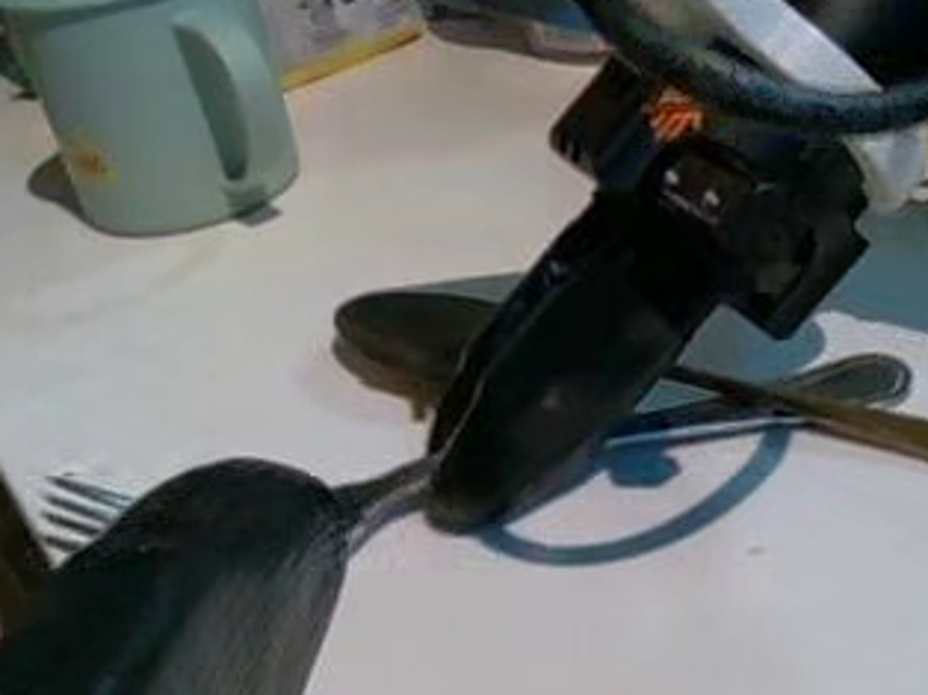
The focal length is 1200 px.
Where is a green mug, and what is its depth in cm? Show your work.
Pixel: (137, 36)
Endpoints: (45, 114), (268, 53)
Size in pixels = sqrt((268 - 45)**2 + (114 - 53)**2) = 231 px
True size ~ 7.6 cm
Distance = focal length * true size / size in pixels = 1200 * 7.6 / 231 = 39.5 cm
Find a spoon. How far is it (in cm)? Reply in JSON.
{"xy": [394, 326], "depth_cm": 30.5}
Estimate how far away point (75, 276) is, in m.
0.381
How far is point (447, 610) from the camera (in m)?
0.232
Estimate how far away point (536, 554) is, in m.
0.242
